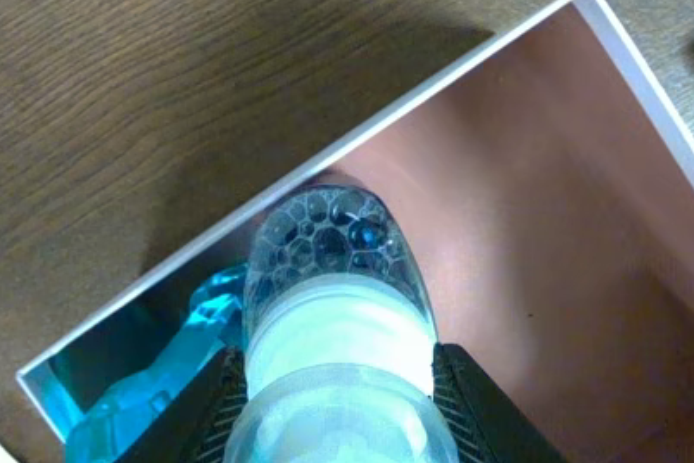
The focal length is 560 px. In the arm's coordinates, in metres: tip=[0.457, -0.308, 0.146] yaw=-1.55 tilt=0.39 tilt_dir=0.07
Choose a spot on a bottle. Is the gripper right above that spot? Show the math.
Bottle: pixel (339, 425)
Where the gripper would land: (341, 375)
Gap right in the image ≈ 0.000 m
Gap up in the image ≈ 0.000 m
Image right, in the arm's axes = (cos(yaw), sin(yaw)) = (cos(-1.55), sin(-1.55)) = (0.021, -1.000)
Image up, in the arm's axes = (-sin(yaw), cos(yaw)) = (1.000, 0.021)
Move = gap right * image right + gap up * image up = 0.000 * (0.021, -1.000) + 0.000 * (1.000, 0.021) = (0.000, 0.000) m
Target = tip + move = (0.457, -0.308) + (0.000, 0.000) = (0.457, -0.308) m
Length of the move = sqrt(0.000^2 + 0.000^2) = 0.000 m
Lined up (within 0.02 m)? 0.000 < 0.02, so yes
